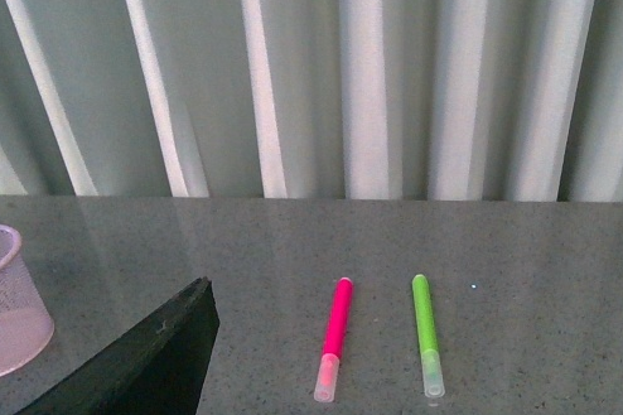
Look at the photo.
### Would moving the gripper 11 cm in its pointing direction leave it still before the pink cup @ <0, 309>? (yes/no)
yes

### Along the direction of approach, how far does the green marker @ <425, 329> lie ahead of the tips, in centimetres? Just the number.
24

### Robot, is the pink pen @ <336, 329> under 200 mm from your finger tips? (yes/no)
no

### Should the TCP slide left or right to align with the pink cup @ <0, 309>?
left

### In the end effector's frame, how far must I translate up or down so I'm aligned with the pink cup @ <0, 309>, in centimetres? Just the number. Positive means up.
-21

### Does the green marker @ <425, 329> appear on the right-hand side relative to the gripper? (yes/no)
yes

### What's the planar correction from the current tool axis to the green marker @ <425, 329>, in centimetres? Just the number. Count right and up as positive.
[4, -26]

